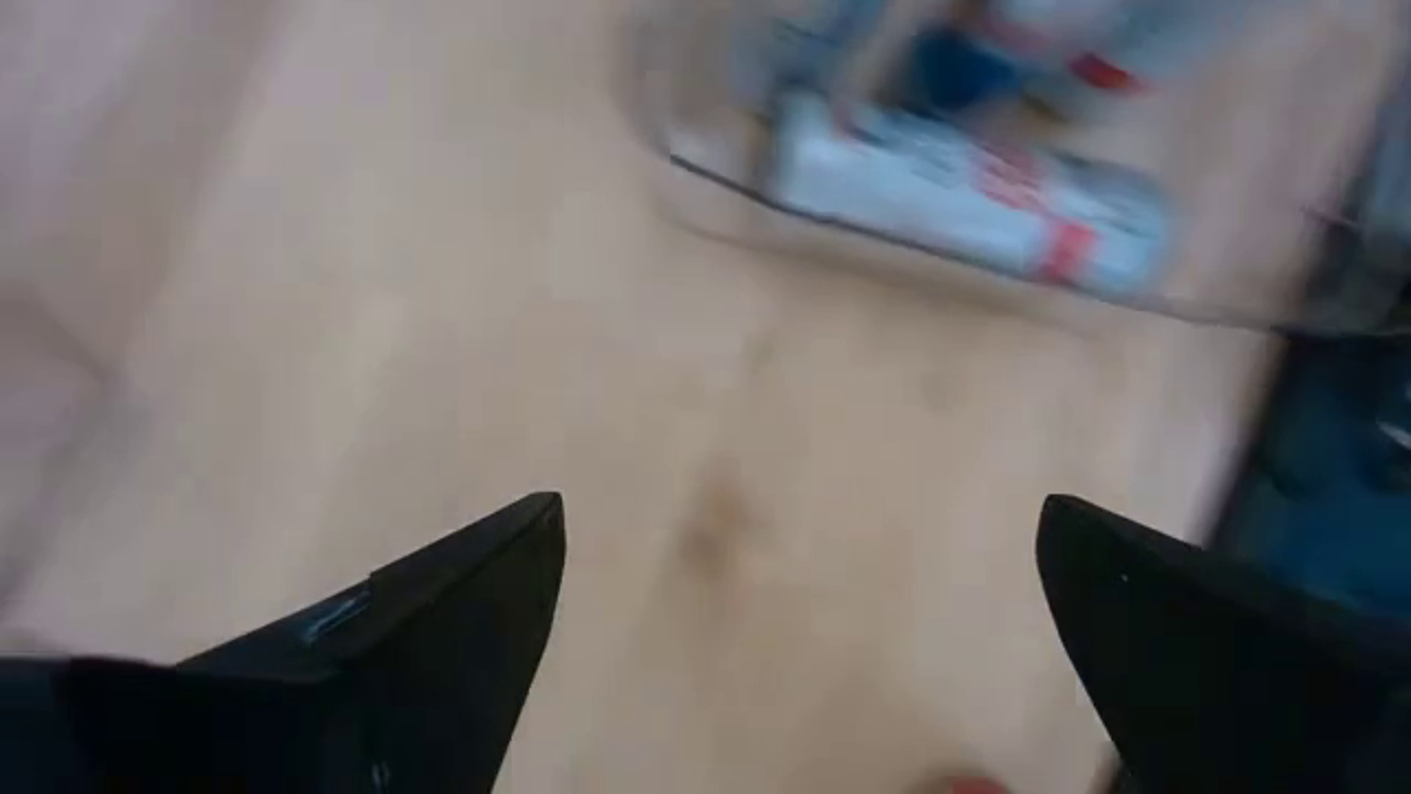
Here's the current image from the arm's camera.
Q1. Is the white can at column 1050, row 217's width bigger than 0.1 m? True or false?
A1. false

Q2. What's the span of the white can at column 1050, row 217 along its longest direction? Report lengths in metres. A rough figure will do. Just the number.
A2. 0.16

